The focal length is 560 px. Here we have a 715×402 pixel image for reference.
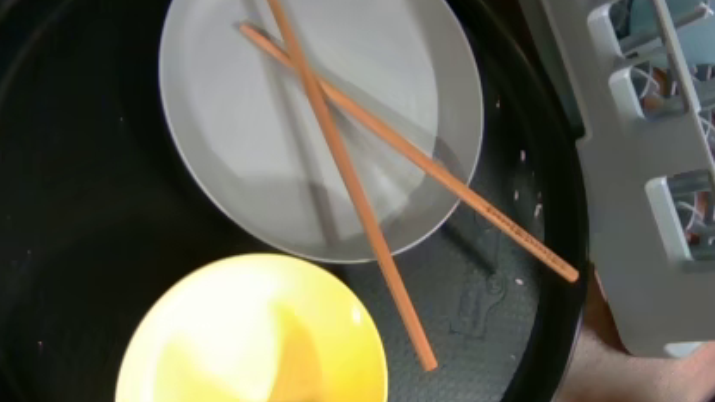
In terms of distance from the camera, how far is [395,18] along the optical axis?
1.147ft

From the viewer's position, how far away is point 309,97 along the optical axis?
1.001 feet

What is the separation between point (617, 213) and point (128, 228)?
30.1 cm

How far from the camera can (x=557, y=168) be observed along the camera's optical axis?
0.380 metres

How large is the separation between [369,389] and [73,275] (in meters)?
0.148

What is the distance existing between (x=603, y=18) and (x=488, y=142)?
0.100 metres

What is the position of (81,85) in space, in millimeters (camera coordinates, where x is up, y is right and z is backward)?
(54, -131, -274)

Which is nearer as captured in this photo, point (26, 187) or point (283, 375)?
point (26, 187)

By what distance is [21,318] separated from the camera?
248 millimetres

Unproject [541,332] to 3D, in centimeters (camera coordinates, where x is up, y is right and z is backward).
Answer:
(-8.7, 12.3, -36.3)

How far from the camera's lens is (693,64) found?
1.273ft

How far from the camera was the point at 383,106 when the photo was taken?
1.108 feet

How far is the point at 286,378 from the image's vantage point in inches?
11.34

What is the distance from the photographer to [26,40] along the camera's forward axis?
0.265 m

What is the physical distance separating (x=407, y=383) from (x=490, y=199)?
0.130 m

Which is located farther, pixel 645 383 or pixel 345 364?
pixel 645 383

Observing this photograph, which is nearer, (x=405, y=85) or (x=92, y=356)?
(x=92, y=356)

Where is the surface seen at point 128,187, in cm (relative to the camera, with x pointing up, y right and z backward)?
(0.6, -11.1, -27.6)

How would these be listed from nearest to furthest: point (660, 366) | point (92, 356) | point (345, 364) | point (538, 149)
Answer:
point (92, 356), point (345, 364), point (538, 149), point (660, 366)

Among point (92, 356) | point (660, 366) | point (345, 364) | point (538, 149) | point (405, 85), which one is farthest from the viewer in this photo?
point (660, 366)

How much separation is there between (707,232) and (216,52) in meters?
0.307

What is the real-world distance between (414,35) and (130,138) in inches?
7.02

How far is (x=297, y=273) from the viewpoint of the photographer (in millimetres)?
262
